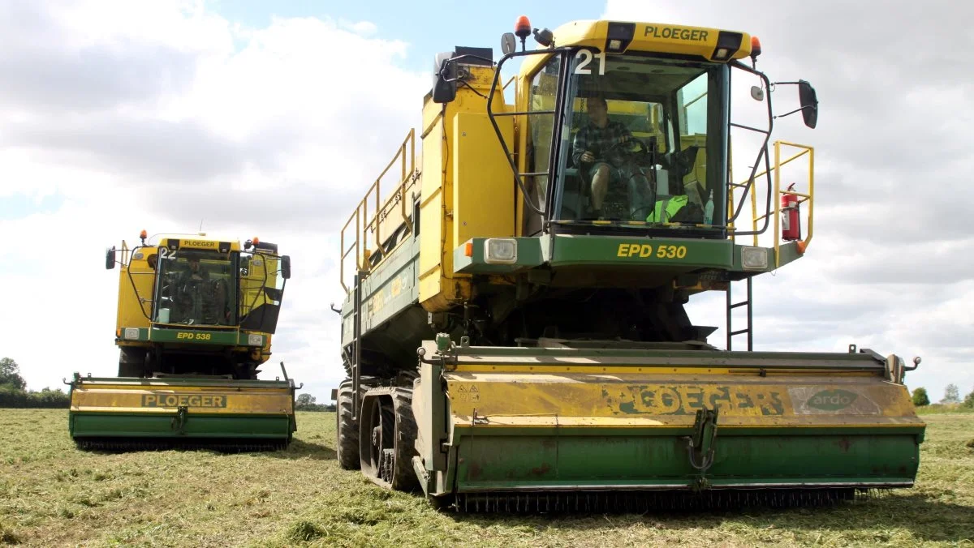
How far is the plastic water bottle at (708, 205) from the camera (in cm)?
757.8
